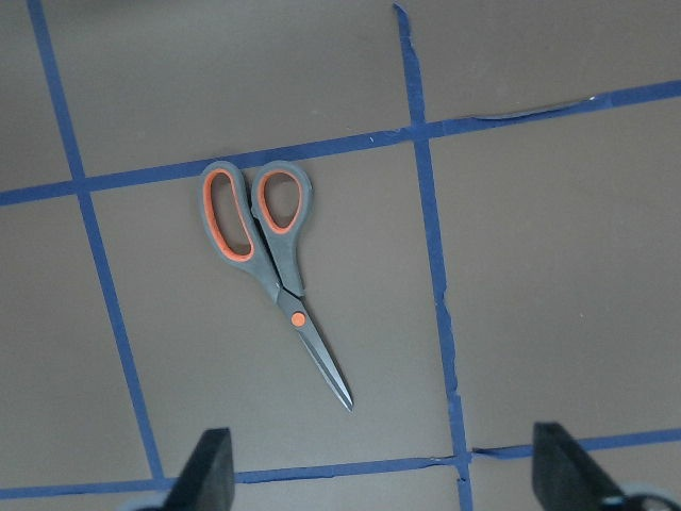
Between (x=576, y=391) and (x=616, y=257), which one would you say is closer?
(x=616, y=257)

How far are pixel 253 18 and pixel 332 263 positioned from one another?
6.53 inches

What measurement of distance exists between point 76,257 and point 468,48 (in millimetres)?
305

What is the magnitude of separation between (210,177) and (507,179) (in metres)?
0.195

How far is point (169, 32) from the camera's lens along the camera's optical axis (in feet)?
1.046

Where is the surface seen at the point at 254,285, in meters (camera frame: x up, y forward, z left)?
(-0.020, 0.351, 0.062)

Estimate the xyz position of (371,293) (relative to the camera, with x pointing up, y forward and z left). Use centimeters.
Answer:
(-2.5, 34.4, -2.1)

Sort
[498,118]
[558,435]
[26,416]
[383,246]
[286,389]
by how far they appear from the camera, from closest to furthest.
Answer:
[558,435]
[498,118]
[383,246]
[286,389]
[26,416]

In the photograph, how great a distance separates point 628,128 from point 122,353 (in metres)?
0.382

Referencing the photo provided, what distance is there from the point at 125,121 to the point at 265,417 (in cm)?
23.4

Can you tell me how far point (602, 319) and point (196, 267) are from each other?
0.928ft

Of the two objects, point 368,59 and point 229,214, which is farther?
point 229,214

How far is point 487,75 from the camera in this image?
307 millimetres

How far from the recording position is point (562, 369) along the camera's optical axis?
13.53 inches

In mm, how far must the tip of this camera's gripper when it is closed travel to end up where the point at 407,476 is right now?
241

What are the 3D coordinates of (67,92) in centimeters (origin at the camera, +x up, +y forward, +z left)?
(11.2, 33.3, 18.6)

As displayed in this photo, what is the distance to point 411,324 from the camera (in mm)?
347

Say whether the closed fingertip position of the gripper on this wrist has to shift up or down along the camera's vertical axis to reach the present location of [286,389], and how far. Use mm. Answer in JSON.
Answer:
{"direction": "down", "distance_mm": 40}

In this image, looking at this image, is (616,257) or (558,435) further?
(616,257)

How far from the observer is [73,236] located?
35.5 cm

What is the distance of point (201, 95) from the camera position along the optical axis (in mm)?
326

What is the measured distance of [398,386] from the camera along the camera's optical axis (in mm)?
358

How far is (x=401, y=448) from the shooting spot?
368 mm

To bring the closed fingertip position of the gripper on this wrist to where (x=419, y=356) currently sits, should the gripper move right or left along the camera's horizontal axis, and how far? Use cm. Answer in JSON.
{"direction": "right", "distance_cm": 4.3}

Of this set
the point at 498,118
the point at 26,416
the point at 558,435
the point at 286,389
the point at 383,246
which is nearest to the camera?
the point at 558,435

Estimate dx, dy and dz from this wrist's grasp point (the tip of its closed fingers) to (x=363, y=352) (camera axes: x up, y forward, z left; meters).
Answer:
(-0.011, 0.194, -0.003)

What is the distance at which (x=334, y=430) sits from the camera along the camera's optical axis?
0.370m
